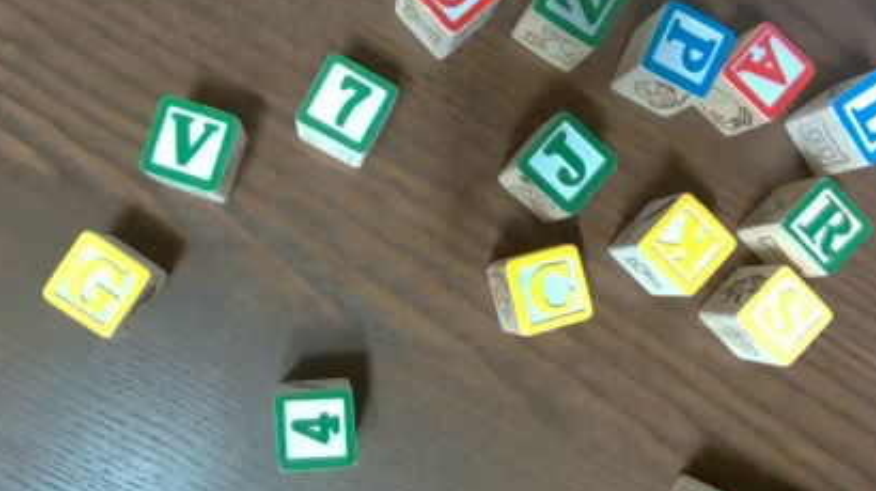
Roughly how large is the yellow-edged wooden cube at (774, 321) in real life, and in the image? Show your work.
True span ≈ 3.9 cm
Edges: (729, 280), (803, 348)
Span in pixels = √((803 − 729)² + (348 − 280)²) = 100 px
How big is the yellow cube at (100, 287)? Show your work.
True span ≈ 3.3 cm
Edges: (78, 321), (127, 249)
Span in pixels = √((127 − 78)² + (321 − 249)²) = 87 px
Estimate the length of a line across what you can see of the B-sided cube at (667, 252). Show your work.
True span ≈ 3.8 cm
Edges: (638, 281), (708, 212)
Span in pixels = √((708 − 638)² + (281 − 212)²) = 98 px
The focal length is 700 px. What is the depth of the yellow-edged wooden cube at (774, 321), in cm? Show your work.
Depth = focal length × true span ÷ span in pixels = 700 × 3.9 ÷ 100 = 27.3 cm
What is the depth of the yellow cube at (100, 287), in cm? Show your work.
Depth = focal length × true span ÷ span in pixels = 700 × 3.3 ÷ 87 = 26.6 cm
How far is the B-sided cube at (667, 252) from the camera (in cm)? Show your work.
Depth = focal length × true span ÷ span in pixels = 700 × 3.8 ÷ 98 = 27.1 cm
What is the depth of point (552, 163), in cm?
26.8
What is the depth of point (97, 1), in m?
0.285
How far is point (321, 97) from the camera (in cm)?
26.2
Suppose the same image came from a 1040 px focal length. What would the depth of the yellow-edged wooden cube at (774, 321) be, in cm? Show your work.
Depth = focal length × true span ÷ span in pixels = 1040 × 3.9 ÷ 100 = 40.6 cm
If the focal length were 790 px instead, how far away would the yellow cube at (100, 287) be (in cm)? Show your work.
Depth = focal length × true span ÷ span in pixels = 790 × 3.3 ÷ 87 = 30.0 cm
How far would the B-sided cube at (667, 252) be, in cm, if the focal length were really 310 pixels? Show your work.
Depth = focal length × true span ÷ span in pixels = 310 × 3.8 ÷ 98 = 12.0 cm
